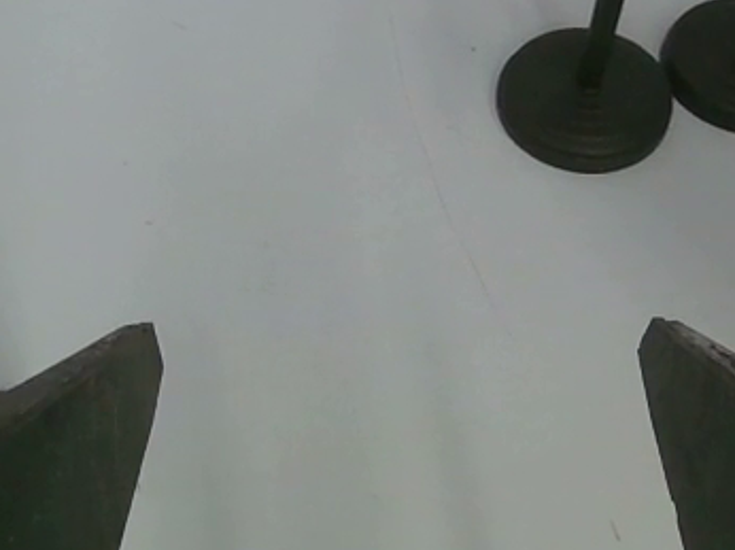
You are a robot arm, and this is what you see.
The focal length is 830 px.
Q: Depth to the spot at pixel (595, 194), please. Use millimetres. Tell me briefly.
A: The spot at pixel (595, 194) sits 496 millimetres from the camera.
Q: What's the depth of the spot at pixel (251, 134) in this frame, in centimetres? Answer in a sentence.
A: The spot at pixel (251, 134) appears at a camera distance of 52.9 centimetres.
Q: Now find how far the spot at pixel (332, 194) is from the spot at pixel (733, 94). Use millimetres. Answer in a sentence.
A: Taking depth into account, the spot at pixel (733, 94) and the spot at pixel (332, 194) are 262 millimetres apart.
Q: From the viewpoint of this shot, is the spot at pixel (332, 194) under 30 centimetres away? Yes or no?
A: no
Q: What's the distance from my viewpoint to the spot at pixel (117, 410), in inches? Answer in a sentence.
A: Along the camera's viewing axis, the spot at pixel (117, 410) is 5.4 inches out.
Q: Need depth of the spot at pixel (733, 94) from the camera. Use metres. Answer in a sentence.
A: The spot at pixel (733, 94) appears at a camera distance of 0.509 metres.
